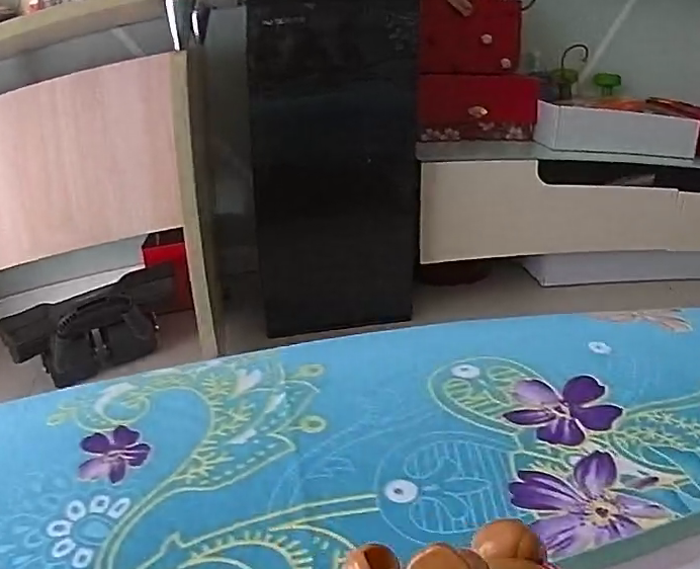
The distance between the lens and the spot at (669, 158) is 1.408 m.
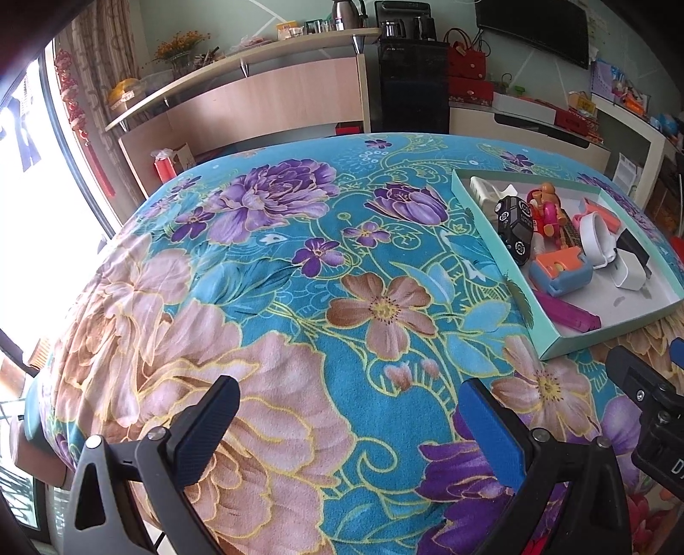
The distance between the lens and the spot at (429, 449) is 0.123 m.
